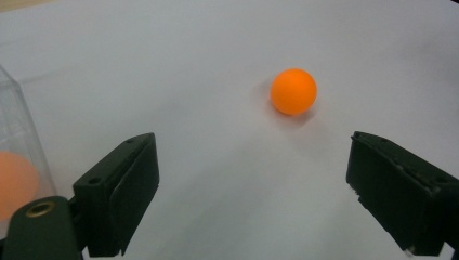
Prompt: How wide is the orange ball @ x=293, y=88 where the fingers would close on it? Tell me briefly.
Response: The orange ball @ x=293, y=88 is roughly 0.037 metres across.

